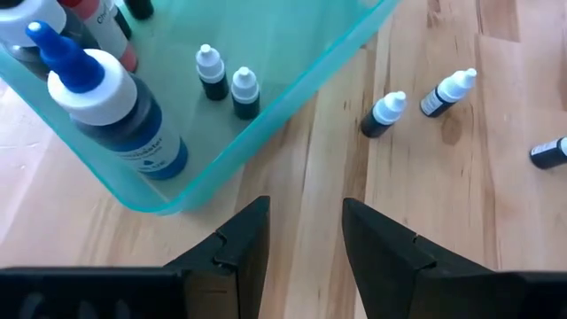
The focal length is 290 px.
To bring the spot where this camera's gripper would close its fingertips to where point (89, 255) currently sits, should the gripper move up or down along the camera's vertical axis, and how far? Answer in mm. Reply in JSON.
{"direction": "down", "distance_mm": 39}

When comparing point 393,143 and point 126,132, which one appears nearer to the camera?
point 126,132

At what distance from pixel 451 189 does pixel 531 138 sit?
89 millimetres

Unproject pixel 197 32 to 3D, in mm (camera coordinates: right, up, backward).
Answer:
(-73, 107, -235)

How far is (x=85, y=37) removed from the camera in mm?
149

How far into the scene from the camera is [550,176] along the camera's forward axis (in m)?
0.223

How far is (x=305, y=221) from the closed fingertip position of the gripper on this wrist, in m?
0.089

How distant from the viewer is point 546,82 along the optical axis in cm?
25.1

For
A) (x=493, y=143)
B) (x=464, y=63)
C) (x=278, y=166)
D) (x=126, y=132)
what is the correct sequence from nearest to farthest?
1. (x=126, y=132)
2. (x=278, y=166)
3. (x=493, y=143)
4. (x=464, y=63)

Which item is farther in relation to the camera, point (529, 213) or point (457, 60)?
point (457, 60)

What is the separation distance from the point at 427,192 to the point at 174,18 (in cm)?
24.5

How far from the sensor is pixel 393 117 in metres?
0.189

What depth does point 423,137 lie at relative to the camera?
0.224 m

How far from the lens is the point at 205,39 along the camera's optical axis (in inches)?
9.20

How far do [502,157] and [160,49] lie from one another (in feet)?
0.934

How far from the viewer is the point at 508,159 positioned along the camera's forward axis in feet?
0.737

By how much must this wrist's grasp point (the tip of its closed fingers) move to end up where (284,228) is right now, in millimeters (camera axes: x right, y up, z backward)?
(-11, -25, -84)

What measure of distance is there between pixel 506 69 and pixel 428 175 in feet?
0.438

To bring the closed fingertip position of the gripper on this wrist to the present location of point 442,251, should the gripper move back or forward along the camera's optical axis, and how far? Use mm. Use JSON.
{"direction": "back", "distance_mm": 42}

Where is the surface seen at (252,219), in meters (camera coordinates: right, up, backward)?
(-0.009, -0.017, -0.084)

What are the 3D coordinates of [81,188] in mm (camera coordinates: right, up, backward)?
(-136, -17, -189)

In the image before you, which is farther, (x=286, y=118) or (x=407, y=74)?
(x=407, y=74)

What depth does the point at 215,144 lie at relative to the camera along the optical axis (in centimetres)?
20.7

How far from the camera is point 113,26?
186 millimetres

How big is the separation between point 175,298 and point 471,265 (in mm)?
60

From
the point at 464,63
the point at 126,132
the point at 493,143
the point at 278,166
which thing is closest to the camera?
the point at 126,132

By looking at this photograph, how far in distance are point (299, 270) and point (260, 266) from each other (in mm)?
114
